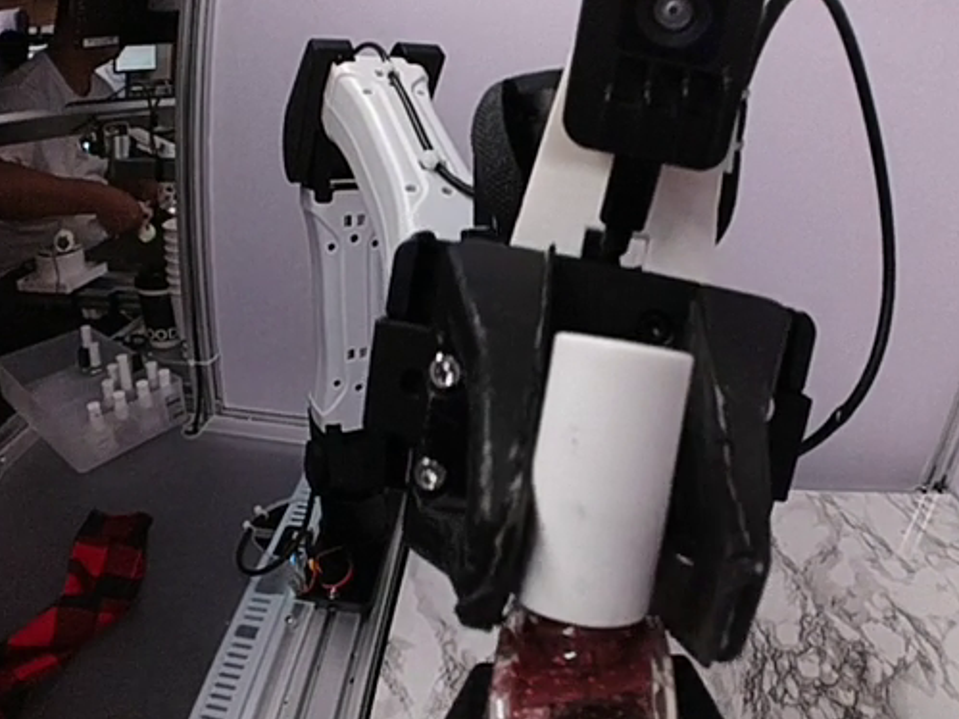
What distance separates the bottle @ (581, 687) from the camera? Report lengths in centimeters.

6.5 centimeters

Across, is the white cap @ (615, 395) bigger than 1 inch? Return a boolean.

false

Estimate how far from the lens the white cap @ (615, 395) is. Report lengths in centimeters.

6.5 centimeters

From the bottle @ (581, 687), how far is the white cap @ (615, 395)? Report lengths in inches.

1.3 inches

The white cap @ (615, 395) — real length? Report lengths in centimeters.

3.0 centimeters

